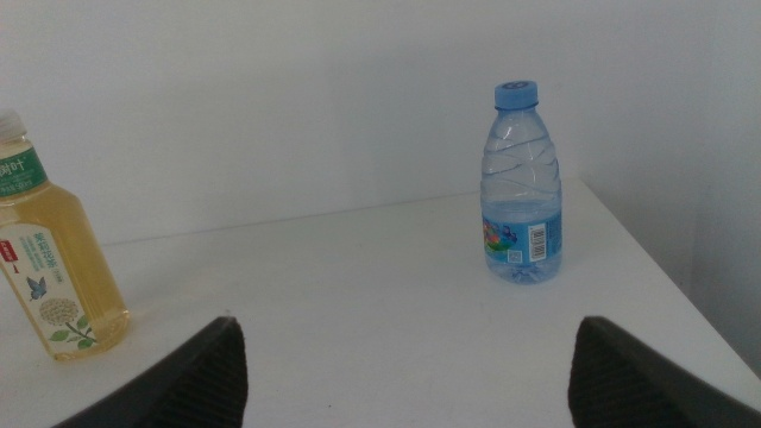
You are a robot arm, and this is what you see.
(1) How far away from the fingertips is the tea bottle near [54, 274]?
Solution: Approx. 40.7 cm
